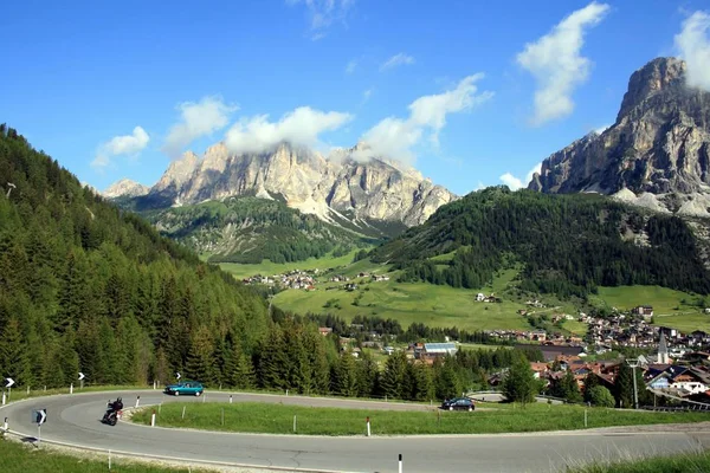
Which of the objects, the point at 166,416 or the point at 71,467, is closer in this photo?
the point at 71,467

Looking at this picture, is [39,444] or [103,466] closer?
[103,466]

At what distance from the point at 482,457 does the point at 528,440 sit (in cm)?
628

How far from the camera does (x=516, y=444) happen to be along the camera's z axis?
3462 cm

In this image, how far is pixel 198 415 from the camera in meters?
46.4

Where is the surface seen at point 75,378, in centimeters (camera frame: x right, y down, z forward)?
(-3795, 1934, 7700)

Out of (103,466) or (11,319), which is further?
(11,319)

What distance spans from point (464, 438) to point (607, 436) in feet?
29.8

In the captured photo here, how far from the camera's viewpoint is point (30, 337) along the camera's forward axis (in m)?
75.4

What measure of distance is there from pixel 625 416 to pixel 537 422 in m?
8.17

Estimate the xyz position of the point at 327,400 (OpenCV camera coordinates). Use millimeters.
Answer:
(-3321, 19574, 67812)

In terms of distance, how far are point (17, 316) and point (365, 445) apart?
2481 inches

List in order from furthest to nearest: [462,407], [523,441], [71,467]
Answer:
1. [462,407]
2. [523,441]
3. [71,467]

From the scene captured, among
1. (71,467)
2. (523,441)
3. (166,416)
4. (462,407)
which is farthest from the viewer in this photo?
(462,407)

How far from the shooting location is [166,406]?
168 ft

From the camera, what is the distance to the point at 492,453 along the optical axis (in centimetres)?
3191

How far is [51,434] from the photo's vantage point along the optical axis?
128 ft

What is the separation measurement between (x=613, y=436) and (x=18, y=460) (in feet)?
116

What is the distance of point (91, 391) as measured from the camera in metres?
63.8

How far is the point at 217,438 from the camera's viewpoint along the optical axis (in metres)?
38.0

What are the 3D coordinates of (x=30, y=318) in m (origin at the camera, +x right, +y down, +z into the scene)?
(-45.45, 11.51, 79.44)

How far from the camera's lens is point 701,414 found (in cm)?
4394

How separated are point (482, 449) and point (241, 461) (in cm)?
1367
